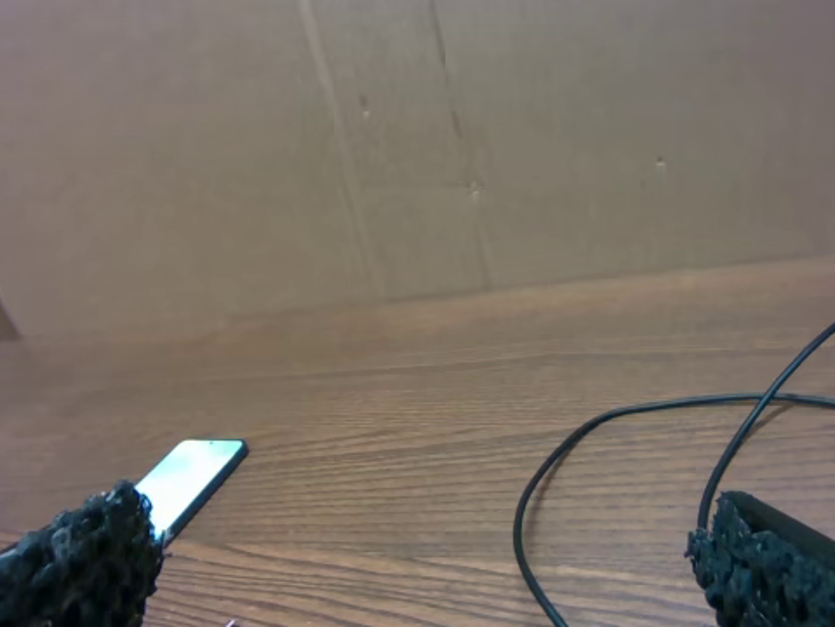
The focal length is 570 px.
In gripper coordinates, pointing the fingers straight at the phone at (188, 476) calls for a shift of 0.201 m to the left and 0.233 m down.
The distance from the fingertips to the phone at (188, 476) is 0.415 m.
